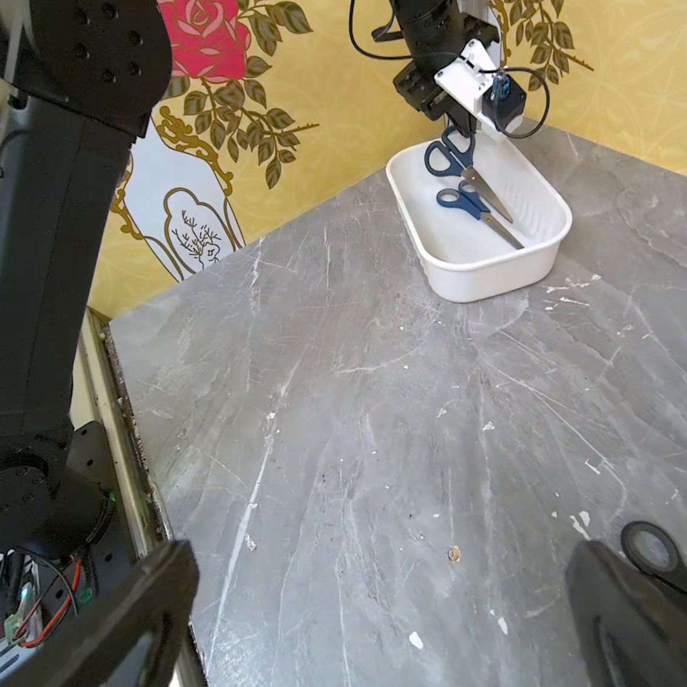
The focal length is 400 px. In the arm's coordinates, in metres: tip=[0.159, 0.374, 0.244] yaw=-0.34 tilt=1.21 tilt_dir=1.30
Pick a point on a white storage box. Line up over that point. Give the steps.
White storage box: at (474, 268)
Spot straight below the gripper: (430, 670)
Offset right in the picture: about 0.076 m
Offset up in the picture: about 0.294 m
Picture right, in the arm's axes = (cos(yaw), sin(yaw)) = (cos(-0.34), sin(-0.34)) = (0.943, -0.333)
Picture up, in the arm's axes = (-sin(yaw), cos(yaw)) = (0.333, 0.943)
Move = offset right * picture right + offset up * picture up = 0.076 * (0.943, -0.333) + 0.294 * (0.333, 0.943) = (0.170, 0.252) m
Target = tip + move = (0.159, 0.374) + (0.170, 0.252) = (0.329, 0.626) m
Length of the move = sqrt(0.170^2 + 0.252^2) = 0.304 m
Lined up before moving (within 0.02 m)? 0.304 >= 0.02, so no
